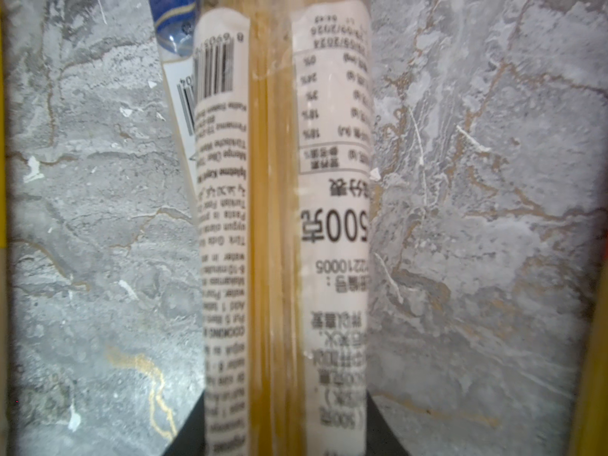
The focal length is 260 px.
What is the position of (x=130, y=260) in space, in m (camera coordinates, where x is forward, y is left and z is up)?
(0.120, 0.088, -0.015)

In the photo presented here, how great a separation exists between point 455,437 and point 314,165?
12.3cm

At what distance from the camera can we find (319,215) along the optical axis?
65 millimetres

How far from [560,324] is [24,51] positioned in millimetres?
296

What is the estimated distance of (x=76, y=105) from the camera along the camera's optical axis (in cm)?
12.5

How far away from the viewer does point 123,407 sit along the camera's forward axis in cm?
11.6

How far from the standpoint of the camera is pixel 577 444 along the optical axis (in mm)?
113

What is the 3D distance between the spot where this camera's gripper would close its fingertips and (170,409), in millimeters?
65

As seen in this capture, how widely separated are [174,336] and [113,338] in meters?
0.033

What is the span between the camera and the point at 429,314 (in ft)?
0.385

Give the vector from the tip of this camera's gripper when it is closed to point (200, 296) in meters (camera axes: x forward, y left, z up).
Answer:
(0.024, 0.039, 0.018)

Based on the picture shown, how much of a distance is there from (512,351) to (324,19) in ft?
0.454

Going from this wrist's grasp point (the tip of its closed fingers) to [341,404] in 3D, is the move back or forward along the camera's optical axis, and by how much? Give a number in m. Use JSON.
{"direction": "back", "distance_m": 0.035}

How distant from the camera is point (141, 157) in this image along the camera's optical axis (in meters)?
0.123

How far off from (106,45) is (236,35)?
4.40 inches

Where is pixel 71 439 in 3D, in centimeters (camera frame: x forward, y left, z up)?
(11.5, 11.5, -9.8)

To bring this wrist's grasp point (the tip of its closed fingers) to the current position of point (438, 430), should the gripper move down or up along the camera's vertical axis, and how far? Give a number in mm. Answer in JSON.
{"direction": "down", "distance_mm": 31}

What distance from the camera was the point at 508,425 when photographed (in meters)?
0.115

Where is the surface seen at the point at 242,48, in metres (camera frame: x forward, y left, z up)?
(0.072, 0.018, 0.049)

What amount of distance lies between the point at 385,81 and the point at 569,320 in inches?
4.82

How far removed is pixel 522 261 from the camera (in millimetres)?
118

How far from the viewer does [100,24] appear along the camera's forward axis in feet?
0.418
